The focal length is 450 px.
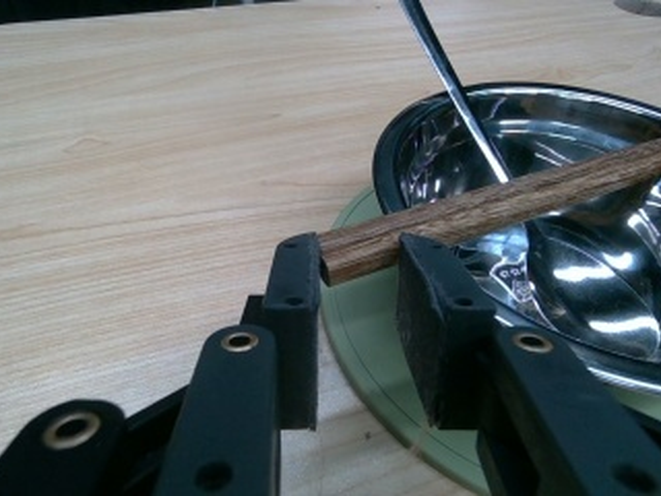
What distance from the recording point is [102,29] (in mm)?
321

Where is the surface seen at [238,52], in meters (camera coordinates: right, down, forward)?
(-0.063, -0.134, 0.305)

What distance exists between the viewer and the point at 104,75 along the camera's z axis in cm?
27.3

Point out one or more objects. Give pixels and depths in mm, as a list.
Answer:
- slim metal spoon handle (449,79): 171 mm

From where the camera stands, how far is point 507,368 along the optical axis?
6.7 centimetres

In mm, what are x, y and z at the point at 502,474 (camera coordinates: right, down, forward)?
(25, 34, 67)

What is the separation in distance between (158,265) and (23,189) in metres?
0.083

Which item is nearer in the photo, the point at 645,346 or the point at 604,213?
the point at 645,346

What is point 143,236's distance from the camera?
183mm

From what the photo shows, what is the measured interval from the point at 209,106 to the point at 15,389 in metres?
0.177

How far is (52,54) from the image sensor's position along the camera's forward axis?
28.9 centimetres

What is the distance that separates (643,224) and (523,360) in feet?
0.442

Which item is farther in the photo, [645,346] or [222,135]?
[222,135]

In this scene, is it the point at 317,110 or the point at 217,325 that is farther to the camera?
the point at 317,110

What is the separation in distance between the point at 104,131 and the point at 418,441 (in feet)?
0.698

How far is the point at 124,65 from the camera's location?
28.5cm

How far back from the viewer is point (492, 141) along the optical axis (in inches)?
7.15

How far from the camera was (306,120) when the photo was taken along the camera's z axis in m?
0.252
